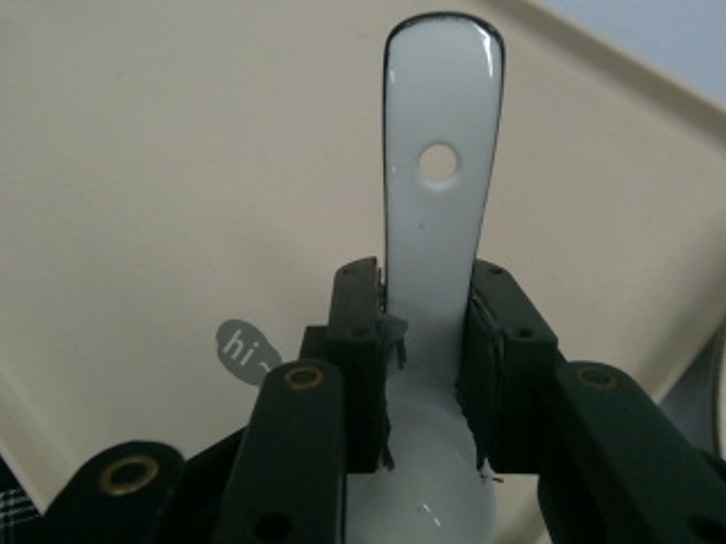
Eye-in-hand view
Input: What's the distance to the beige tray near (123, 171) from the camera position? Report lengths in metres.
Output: about 0.222 metres
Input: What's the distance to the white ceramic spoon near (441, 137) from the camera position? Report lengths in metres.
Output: about 0.082 metres
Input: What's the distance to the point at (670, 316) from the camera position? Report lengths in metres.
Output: about 0.165 metres
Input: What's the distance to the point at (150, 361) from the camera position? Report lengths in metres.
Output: about 0.193 metres
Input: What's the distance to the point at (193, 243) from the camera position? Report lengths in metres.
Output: about 0.205 metres
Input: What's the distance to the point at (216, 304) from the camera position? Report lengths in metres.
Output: about 0.195 metres
